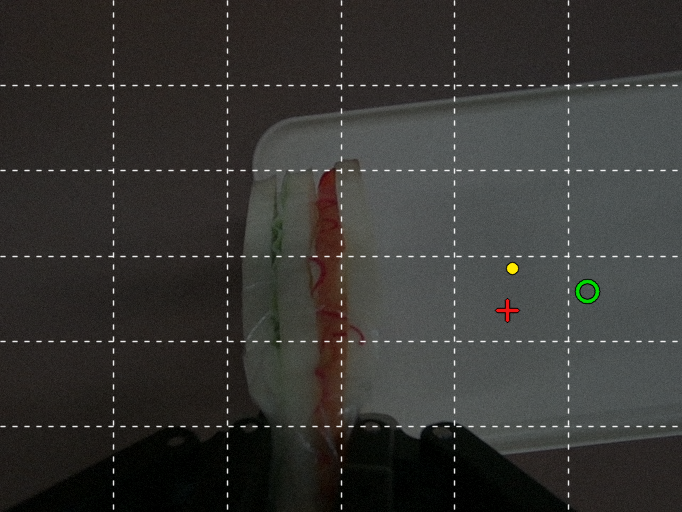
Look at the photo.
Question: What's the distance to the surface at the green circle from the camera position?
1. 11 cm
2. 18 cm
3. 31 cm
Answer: 3.

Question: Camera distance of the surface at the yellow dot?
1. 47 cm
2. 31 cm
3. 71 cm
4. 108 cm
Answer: 2.

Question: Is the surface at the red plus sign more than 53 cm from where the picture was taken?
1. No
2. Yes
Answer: 1.

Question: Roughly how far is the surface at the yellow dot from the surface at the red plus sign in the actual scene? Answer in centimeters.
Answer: 3 cm.

